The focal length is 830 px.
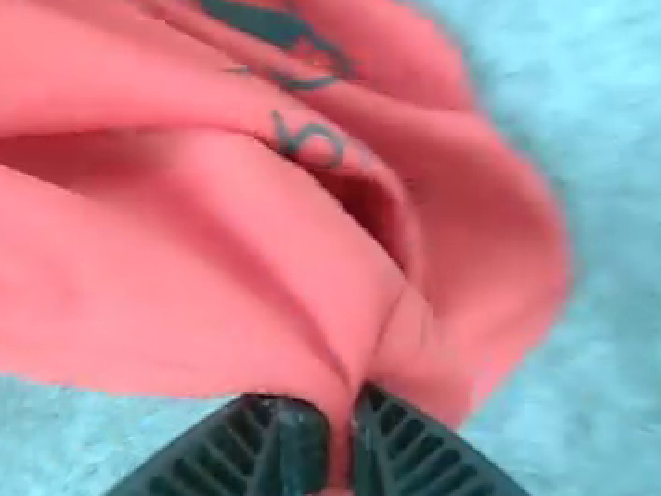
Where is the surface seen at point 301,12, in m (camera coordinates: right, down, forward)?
(-0.008, -0.063, 0.226)

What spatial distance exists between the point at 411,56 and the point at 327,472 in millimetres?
136

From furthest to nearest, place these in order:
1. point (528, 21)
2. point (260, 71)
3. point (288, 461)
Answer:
point (528, 21) > point (260, 71) > point (288, 461)

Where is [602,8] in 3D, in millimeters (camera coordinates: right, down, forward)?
(82, -72, 249)

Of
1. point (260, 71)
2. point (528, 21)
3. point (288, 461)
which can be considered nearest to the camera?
point (288, 461)

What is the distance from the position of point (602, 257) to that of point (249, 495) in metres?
0.19

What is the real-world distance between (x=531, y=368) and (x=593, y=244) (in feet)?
0.15

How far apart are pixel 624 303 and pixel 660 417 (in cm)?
4.3

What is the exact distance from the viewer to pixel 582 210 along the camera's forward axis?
0.857 feet

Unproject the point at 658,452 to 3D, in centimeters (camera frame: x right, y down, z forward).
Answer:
(11.2, 7.0, 27.8)

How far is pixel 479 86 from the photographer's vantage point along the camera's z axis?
252 millimetres

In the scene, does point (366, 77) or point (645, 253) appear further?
point (645, 253)

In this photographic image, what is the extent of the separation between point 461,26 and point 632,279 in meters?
0.10

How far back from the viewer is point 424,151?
22.5 cm

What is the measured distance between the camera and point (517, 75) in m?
0.25

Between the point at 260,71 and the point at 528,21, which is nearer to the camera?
the point at 260,71

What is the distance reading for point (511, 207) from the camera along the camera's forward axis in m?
0.23

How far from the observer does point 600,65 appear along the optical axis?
253 millimetres

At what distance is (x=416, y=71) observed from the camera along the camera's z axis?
9.12 inches

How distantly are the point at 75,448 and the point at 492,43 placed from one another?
0.18 metres

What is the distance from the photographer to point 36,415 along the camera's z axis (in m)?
0.26

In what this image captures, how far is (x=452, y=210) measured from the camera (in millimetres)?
230

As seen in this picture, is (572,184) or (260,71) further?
(572,184)
